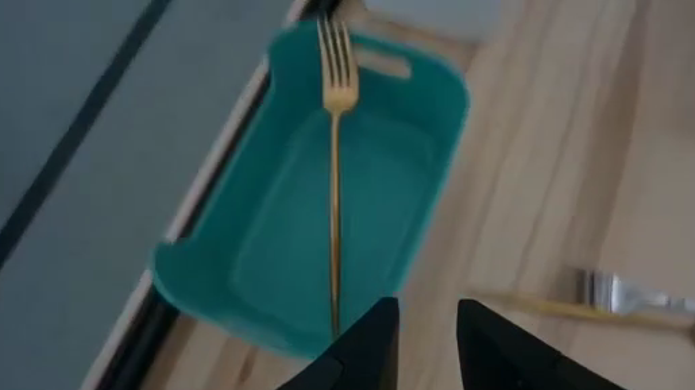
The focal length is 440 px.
Considering only up and down in the image, which one takes the gripper away from the gold fork at 334,38?
down
Along the horizontal axis, is the gripper to the left of the gold fork at 334,38?
No.
The teal bin at 240,274 doesn't move. Which direction in the frame, up or down, does the gold fork at 334,38 have to travel to reach it?
down
Are my jaws positioned on the right of the teal bin at 240,274?
Yes.
